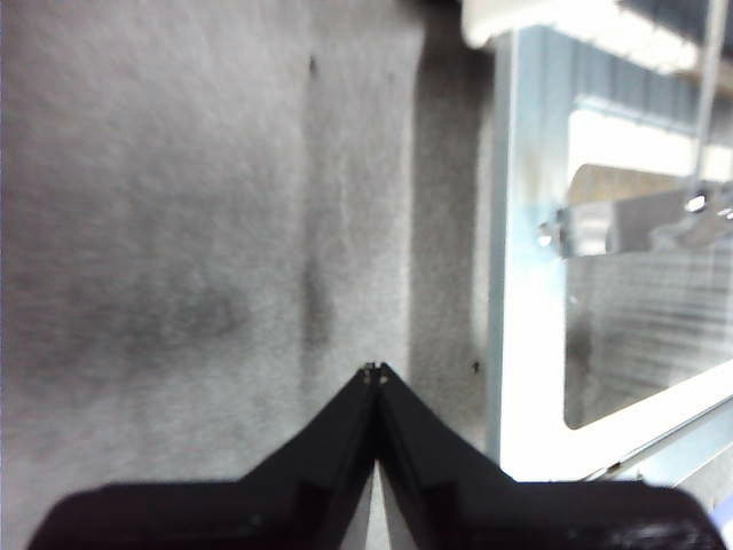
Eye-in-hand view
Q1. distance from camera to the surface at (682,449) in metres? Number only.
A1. 0.224

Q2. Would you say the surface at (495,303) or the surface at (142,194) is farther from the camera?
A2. surface at (495,303)

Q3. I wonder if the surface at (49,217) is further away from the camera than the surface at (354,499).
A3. yes

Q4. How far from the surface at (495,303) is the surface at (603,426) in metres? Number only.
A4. 0.075

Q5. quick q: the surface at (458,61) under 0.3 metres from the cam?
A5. yes

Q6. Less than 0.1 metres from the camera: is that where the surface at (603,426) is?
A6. no

